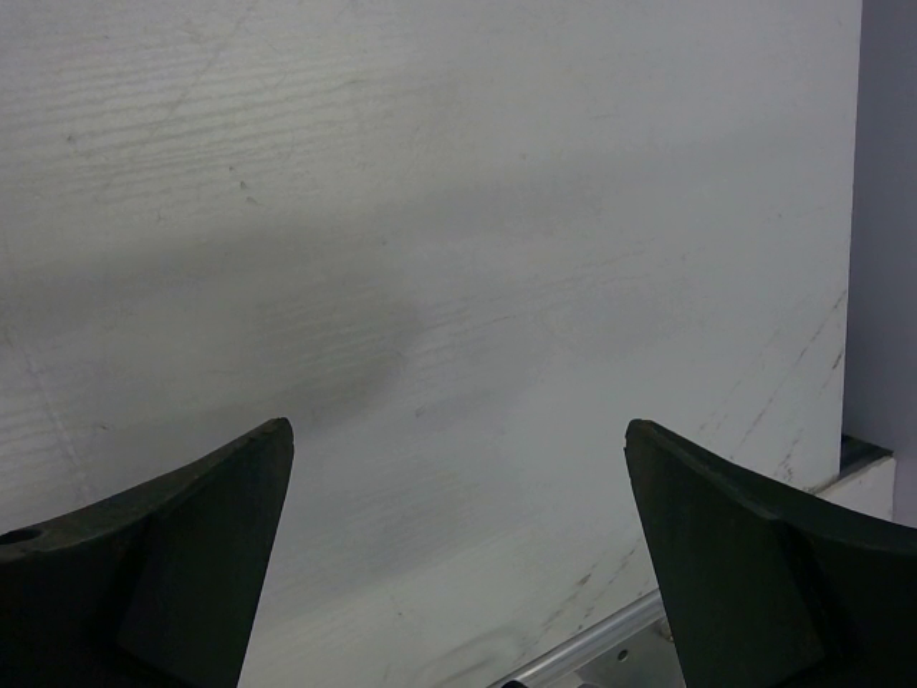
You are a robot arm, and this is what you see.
### The metal rail at (588, 645) right of the gripper? (Y/N)
Y

### Find the depth of the metal rail at (588, 645). Reply in plain English.
10 inches.

